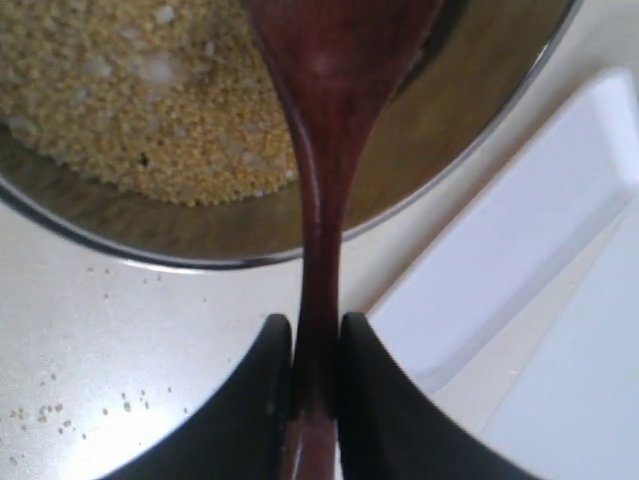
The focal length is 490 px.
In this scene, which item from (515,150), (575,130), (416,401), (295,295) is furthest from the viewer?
(575,130)

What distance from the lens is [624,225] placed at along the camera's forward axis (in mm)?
449

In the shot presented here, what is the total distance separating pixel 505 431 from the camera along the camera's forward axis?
0.656 meters

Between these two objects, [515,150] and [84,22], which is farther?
[515,150]

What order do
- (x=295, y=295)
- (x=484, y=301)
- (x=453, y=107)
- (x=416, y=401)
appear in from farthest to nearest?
(x=484, y=301) → (x=295, y=295) → (x=453, y=107) → (x=416, y=401)

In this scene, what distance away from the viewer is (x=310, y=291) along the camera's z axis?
10.1cm

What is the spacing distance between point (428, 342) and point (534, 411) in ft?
1.024

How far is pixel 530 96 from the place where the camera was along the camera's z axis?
25.2 centimetres

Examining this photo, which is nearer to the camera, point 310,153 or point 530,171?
point 310,153

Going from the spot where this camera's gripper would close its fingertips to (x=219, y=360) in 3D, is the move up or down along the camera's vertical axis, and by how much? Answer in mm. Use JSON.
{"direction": "down", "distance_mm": 40}

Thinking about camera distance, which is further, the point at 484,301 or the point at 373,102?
the point at 484,301

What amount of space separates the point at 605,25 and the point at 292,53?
223 millimetres

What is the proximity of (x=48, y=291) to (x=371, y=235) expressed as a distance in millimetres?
147

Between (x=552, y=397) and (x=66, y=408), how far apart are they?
53.4cm

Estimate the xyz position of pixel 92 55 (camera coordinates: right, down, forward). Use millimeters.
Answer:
(-39, -29, 87)

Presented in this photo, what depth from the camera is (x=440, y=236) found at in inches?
11.05

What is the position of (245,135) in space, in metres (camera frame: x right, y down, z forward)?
(-0.017, -0.020, 0.119)

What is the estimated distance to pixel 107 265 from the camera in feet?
0.584

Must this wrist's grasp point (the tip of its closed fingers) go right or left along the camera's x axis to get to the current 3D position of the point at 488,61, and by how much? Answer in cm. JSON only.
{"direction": "right", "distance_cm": 4.7}

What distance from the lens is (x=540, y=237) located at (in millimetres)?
370

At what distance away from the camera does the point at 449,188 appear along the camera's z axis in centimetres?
26.7

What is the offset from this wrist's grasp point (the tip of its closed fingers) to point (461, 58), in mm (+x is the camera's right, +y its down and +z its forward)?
(40, -76, 16)

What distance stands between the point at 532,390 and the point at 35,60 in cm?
64.1

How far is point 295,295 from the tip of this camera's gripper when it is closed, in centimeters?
13.2

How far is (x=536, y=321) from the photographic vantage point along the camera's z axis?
50.3cm

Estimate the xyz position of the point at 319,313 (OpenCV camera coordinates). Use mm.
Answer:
(0, 19, 101)

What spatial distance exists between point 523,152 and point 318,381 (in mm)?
210
